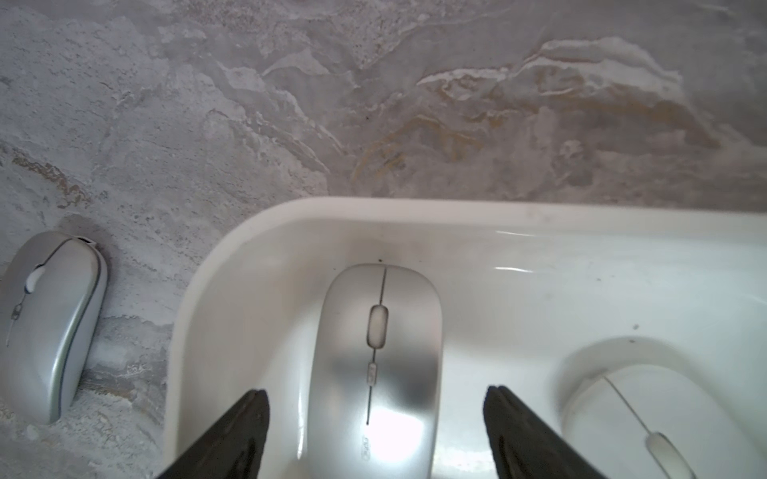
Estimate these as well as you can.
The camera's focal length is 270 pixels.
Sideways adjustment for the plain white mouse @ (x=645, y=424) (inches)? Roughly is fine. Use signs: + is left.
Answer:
-4
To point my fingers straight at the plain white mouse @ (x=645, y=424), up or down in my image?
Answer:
down
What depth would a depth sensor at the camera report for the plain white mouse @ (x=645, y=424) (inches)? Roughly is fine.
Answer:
4
